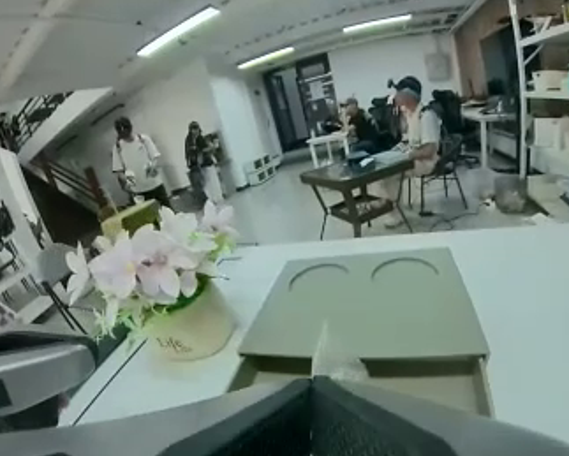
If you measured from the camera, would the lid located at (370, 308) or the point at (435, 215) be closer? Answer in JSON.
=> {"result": "lid located at (370, 308)"}
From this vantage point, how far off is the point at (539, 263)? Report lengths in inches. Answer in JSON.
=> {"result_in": 11.9}
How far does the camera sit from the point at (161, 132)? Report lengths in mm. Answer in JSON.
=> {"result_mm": 5144}
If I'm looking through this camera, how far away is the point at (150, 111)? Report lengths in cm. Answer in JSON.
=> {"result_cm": 500.9}
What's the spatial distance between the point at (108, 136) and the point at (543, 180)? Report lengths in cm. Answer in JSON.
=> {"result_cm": 710.1}
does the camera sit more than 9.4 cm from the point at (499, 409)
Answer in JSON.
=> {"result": true}
